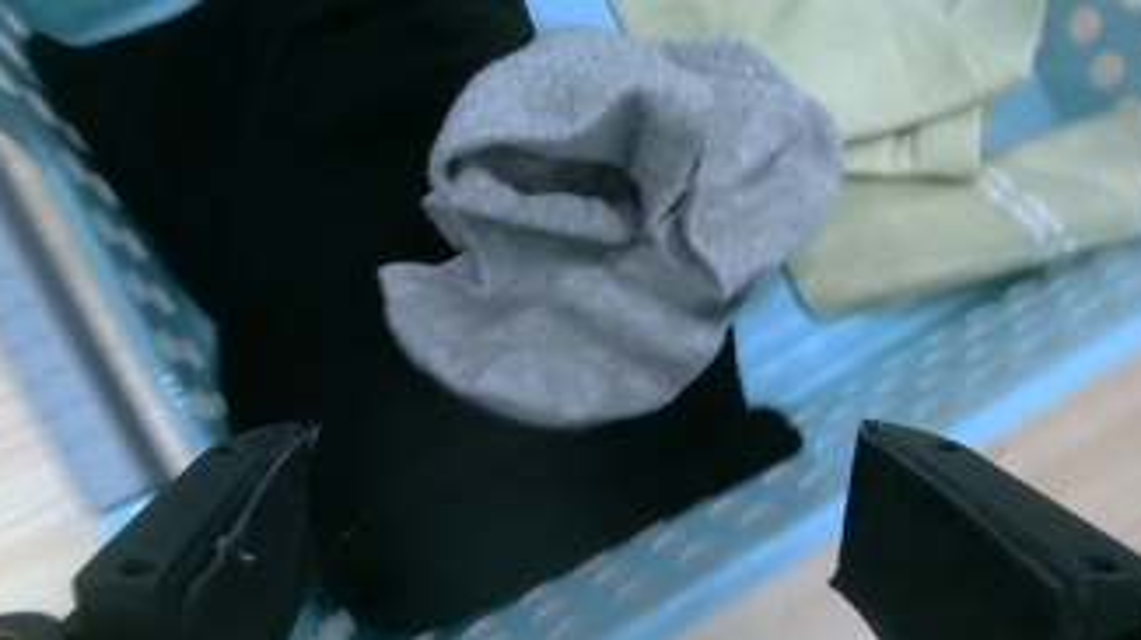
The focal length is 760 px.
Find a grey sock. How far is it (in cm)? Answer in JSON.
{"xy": [621, 218], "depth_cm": 18.4}
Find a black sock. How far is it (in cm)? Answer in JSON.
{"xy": [341, 264], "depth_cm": 19.7}
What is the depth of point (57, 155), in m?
0.160
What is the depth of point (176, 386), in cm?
15.9
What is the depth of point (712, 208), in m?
0.197
